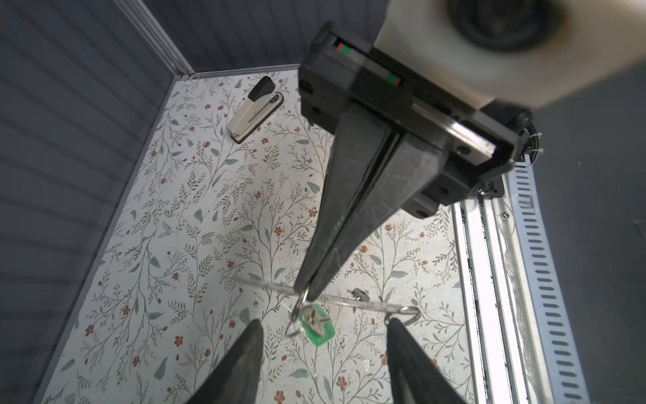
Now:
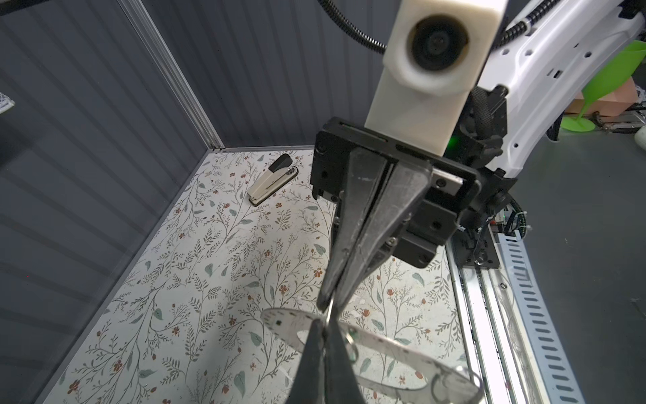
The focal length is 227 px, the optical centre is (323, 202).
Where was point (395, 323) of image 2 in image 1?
[392, 257]
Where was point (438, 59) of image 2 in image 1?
moved
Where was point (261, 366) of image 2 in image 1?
[263, 302]
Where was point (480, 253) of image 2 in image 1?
[486, 183]
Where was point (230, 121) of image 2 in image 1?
[194, 35]
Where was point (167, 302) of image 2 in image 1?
[161, 250]
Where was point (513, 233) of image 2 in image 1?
[522, 158]
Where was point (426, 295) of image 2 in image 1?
[424, 229]
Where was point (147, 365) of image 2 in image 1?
[154, 308]
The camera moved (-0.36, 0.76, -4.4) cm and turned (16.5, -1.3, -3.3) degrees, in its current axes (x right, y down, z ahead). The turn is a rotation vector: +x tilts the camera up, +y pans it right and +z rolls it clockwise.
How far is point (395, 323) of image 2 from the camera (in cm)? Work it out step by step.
In image 1: (392, 257)
Lens distortion: small, but non-square pixels can throw off triangulation
Depth by eye ~ 38.5 cm
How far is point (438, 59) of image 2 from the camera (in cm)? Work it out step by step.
In image 1: it moved, so can't triangulate
Depth by eye ~ 9.1 cm
